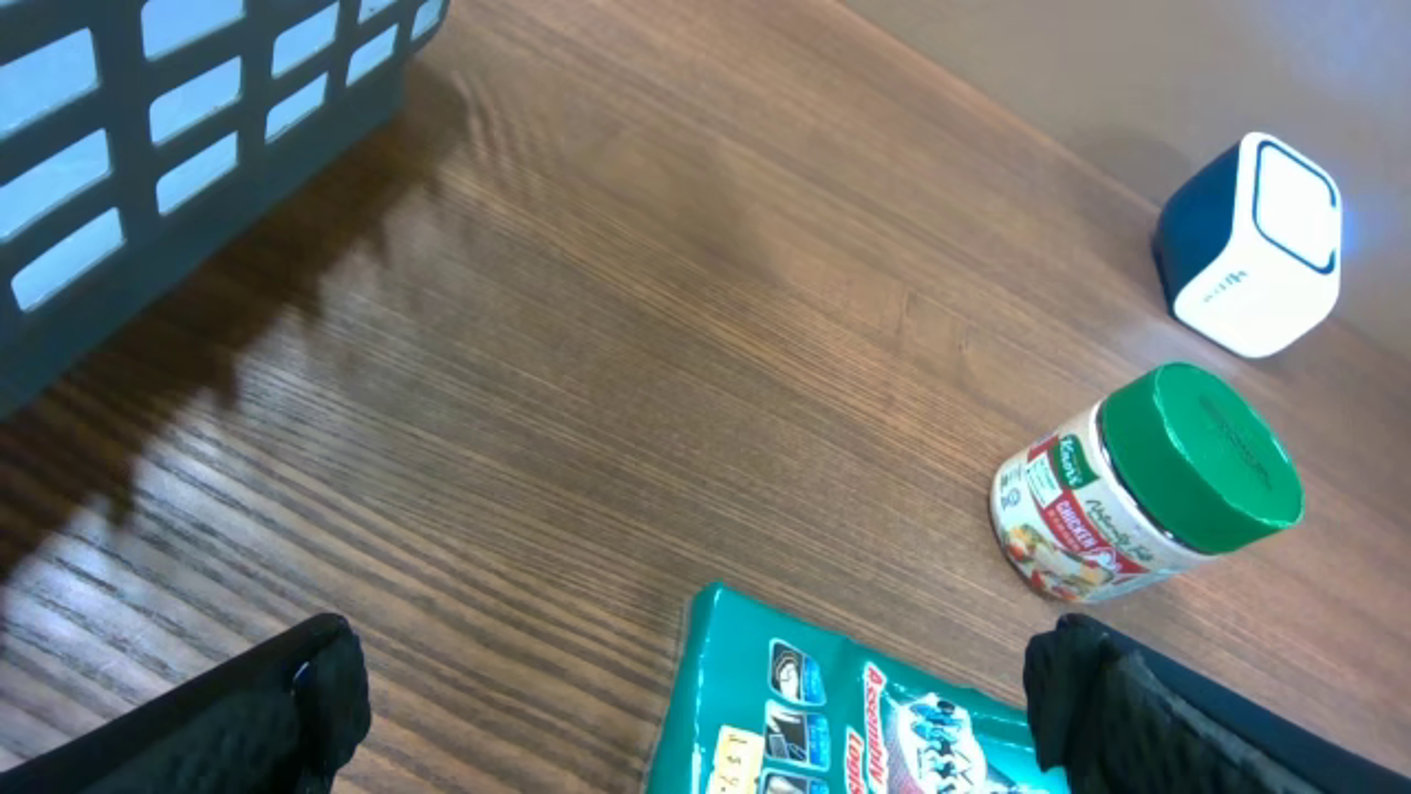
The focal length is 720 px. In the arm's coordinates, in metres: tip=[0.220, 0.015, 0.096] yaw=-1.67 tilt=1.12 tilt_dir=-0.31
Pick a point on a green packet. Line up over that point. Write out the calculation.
Green packet: pixel (805, 715)
Going straight down, the gripper lands at: (524, 768)
Offset right in the image ~ 0.071 m
Offset up in the image ~ 0.015 m
Image right, in the arm's axes = (cos(yaw), sin(yaw)) = (cos(-1.67), sin(-1.67)) = (-0.099, -0.995)
Image up, in the arm's axes = (-sin(yaw), cos(yaw)) = (0.995, -0.099)
Move = offset right * image right + offset up * image up = 0.071 * (-0.099, -0.995) + 0.015 * (0.995, -0.099) = (0.008, -0.072) m
Goal = tip + move = (0.220, 0.015) + (0.008, -0.072) = (0.228, -0.057) m
Distance to move = sqrt(0.008**2 + (-0.072)**2) = 0.072 m
Lined up already (within 0.02 m)? 0.072 >= 0.02, so no
